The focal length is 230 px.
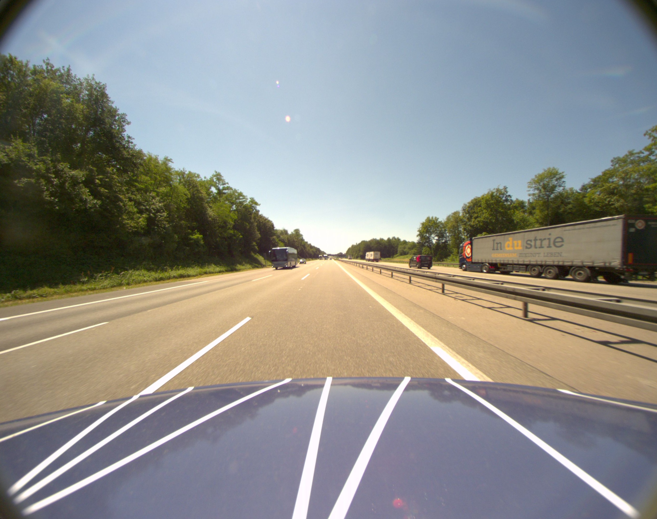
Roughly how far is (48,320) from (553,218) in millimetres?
66817

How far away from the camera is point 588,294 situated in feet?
33.2

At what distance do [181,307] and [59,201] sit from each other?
15.4 meters

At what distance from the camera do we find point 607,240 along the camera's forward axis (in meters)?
13.7

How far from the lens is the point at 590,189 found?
4973cm

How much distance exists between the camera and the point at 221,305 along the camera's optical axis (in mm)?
8801

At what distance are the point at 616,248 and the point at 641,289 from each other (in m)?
2.43

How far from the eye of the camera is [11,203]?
13.2 metres

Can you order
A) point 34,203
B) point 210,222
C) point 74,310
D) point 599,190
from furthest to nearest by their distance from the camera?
point 599,190 > point 210,222 > point 34,203 > point 74,310

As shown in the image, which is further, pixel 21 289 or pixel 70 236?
pixel 70 236

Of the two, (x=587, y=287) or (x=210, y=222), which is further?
(x=210, y=222)

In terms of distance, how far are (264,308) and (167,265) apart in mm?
21286

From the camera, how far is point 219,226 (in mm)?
36259

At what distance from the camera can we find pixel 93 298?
1150 centimetres

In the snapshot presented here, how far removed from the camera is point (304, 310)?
7.42 m

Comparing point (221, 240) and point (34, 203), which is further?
point (221, 240)

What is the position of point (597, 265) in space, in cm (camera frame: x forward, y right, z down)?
(1410, 1638, 23)

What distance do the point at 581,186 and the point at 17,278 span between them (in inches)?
3369

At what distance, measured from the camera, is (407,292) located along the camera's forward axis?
1058cm

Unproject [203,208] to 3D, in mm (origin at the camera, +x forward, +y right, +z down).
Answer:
(34710, -18967, -8081)

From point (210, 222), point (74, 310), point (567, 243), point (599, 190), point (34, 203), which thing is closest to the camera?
point (74, 310)

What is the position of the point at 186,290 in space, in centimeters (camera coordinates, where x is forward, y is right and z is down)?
(1375, -852, 167)

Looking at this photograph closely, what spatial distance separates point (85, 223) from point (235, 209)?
31.4 metres
